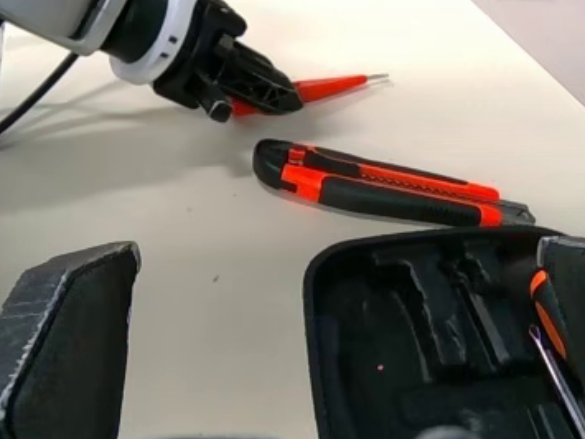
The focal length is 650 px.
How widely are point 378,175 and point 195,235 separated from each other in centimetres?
10.6

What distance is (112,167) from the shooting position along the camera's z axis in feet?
1.263

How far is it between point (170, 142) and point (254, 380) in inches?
7.33

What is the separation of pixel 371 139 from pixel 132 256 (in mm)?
337

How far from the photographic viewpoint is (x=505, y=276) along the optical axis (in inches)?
11.64

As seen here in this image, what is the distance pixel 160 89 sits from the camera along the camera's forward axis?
0.380m

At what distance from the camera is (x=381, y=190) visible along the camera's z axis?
1.150 feet

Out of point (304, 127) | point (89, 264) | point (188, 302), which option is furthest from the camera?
point (304, 127)

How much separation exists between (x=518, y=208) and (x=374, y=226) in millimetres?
79

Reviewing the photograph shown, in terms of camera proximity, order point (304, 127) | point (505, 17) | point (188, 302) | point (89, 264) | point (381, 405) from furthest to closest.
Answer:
1. point (505, 17)
2. point (304, 127)
3. point (188, 302)
4. point (381, 405)
5. point (89, 264)

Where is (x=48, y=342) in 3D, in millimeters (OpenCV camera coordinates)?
(-25, 12, 65)

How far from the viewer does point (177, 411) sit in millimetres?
258

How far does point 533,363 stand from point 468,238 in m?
0.069

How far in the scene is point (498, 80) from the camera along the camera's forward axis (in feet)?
1.642

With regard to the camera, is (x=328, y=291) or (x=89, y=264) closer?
(x=89, y=264)

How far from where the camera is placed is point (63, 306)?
7.0 cm

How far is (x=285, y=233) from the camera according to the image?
1.143 feet

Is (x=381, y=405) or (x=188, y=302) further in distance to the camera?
(x=188, y=302)

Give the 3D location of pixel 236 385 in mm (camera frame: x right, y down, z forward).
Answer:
(-23, 70, 270)

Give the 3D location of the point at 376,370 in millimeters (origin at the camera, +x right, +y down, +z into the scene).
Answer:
(34, 61, 260)

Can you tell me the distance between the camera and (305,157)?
0.364 metres

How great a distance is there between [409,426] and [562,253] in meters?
0.160

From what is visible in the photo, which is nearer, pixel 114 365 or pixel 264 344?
pixel 114 365
